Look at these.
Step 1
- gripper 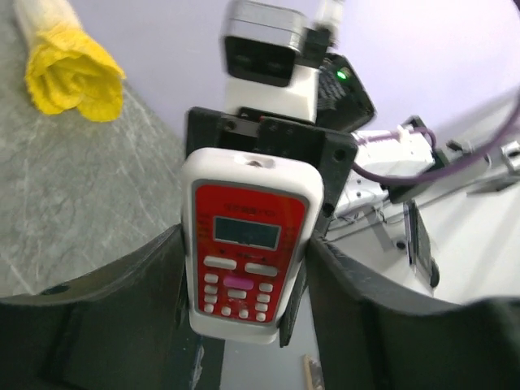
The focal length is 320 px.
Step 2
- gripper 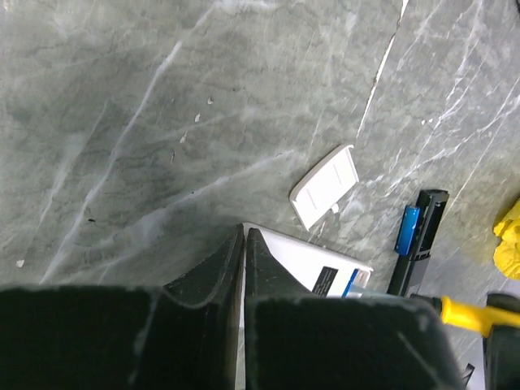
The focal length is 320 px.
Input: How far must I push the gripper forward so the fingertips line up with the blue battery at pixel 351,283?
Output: 0.4 inches in the pointing direction.
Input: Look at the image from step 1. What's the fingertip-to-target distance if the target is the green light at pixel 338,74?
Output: It's 6.5 inches.
